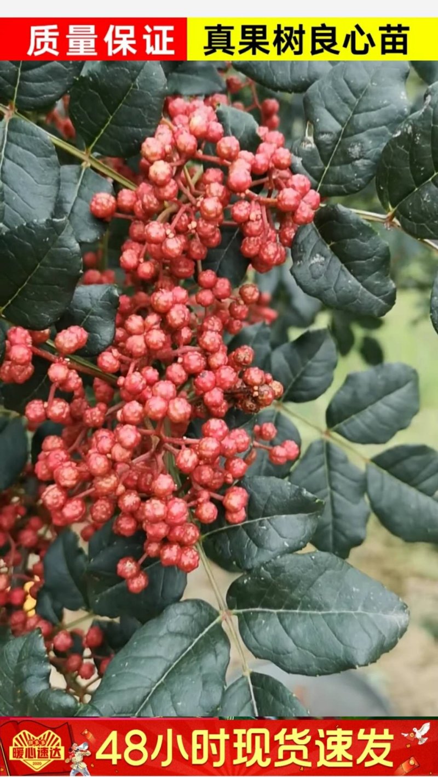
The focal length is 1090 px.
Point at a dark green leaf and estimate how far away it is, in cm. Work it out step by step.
Pixel: (315, 614)
Endpoints: (227, 601), (405, 626)
Size in pixels = √((405 − 227)² + (626 − 601)²) = 180 px
Real size ≈ 3.4 cm
Depth = focal length × real size / size in pixels = 1090 × 3.4 / 180 = 20.6 cm
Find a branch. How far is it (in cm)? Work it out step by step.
Pixel: (322, 432)
Endpoints: (275, 403), (369, 460)
Size in pixels = √((369 − 275)² + (460 − 403)²) = 110 px
Real size ≈ 2.7 cm
Depth = focal length × real size / size in pixels = 1090 × 2.7 / 110 = 26.8 cm
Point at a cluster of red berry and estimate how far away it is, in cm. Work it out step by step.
Pixel: (207, 195)
Endpoints: (92, 210), (309, 182)
Size in pixels = √((309 − 92)² + (210 − 182)²) = 219 px
Real size ≈ 4.2 cm
Depth = focal length × real size / size in pixels = 1090 × 4.2 / 219 = 20.9 cm
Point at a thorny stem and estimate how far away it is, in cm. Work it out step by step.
Pixel: (225, 617)
Endpoints: (199, 542), (255, 709)
Size in pixels = √((255 − 199)² + (709 − 542)²) = 176 px
Real size ≈ 3.5 cm
Depth = focal length × real size / size in pixels = 1090 × 3.5 / 176 = 21.7 cm
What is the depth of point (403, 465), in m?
0.258
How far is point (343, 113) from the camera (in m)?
0.210
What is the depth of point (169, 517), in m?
0.202
